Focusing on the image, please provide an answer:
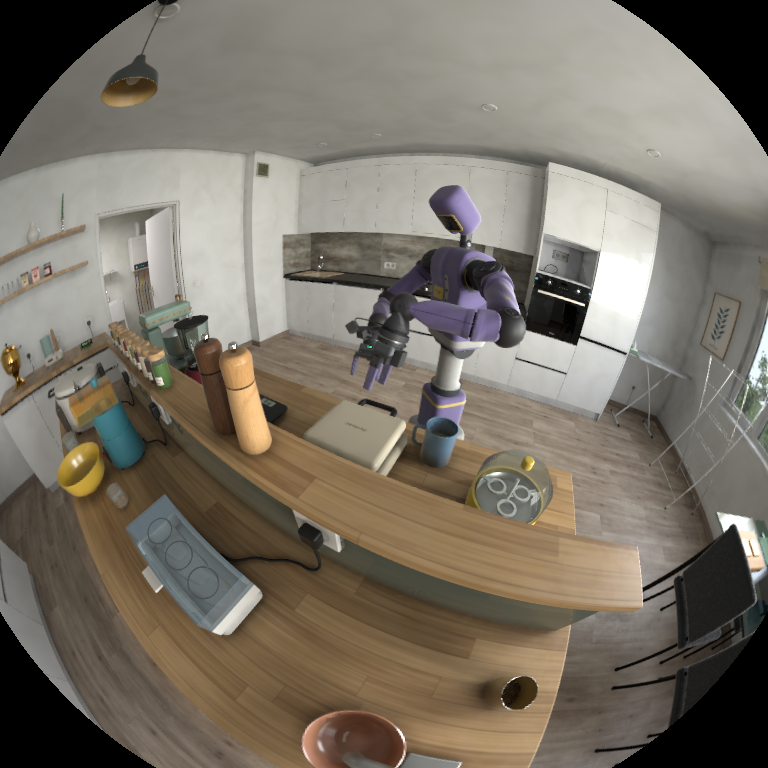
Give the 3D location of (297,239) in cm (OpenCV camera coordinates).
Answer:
(-124.2, -207.5, 334.9)

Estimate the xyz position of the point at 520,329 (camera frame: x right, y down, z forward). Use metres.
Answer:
(0.268, -0.107, 0.476)

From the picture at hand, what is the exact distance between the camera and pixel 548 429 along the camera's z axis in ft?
7.411

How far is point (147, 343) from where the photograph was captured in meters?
0.518

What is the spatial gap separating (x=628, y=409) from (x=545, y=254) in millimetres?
2355

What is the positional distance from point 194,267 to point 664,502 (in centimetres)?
532.9

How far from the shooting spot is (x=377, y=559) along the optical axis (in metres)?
0.351

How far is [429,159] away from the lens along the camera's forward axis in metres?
2.197

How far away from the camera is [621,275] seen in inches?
66.50

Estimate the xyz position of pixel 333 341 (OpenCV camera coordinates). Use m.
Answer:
(-0.685, -0.576, 3.577)

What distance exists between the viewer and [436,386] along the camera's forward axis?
1.003 meters

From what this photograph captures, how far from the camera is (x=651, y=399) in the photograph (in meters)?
2.354

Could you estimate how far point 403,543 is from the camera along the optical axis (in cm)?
28.3

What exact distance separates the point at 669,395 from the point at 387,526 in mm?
4255

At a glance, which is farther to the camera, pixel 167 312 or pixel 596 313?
pixel 596 313

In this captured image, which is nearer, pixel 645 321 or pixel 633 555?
pixel 633 555

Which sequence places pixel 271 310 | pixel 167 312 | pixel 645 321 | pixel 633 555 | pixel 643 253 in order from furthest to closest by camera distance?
1. pixel 271 310
2. pixel 645 321
3. pixel 643 253
4. pixel 167 312
5. pixel 633 555

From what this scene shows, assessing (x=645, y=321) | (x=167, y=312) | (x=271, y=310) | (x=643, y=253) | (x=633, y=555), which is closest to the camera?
(x=633, y=555)

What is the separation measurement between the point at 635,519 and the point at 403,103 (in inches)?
145.82

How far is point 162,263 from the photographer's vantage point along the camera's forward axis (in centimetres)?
216.7

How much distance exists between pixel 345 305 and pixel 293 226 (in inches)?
58.23

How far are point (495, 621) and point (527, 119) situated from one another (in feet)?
8.828

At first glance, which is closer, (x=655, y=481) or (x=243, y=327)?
(x=655, y=481)
